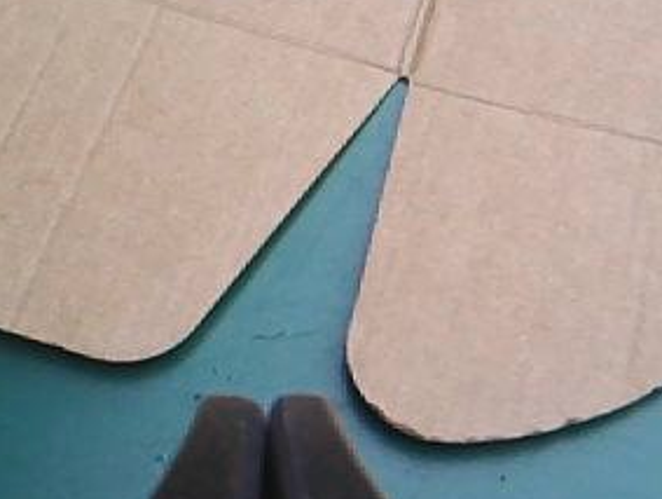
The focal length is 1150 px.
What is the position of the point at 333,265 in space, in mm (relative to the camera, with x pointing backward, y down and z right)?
(-265, 4, 0)

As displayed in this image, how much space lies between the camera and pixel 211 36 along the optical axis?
0.921ft

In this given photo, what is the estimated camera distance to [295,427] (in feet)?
0.363

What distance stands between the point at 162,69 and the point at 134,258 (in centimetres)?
4.9

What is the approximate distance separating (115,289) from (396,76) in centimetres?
8.7

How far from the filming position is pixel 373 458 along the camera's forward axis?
0.808 ft

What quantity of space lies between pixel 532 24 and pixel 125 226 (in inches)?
4.68

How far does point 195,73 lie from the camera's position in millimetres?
276

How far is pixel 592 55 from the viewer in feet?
0.983

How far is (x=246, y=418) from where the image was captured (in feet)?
0.368

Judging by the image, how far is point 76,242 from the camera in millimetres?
258

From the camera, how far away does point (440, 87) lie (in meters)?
0.286

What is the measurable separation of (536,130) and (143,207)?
9.8 cm

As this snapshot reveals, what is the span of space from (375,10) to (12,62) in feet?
0.301

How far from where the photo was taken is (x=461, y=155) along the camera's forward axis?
0.280 metres

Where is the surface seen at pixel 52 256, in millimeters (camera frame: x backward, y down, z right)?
(-256, 2, -62)

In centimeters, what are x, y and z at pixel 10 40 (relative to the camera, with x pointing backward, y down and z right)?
(-27.5, -5.1, -7.8)

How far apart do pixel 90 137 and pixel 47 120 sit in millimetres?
11
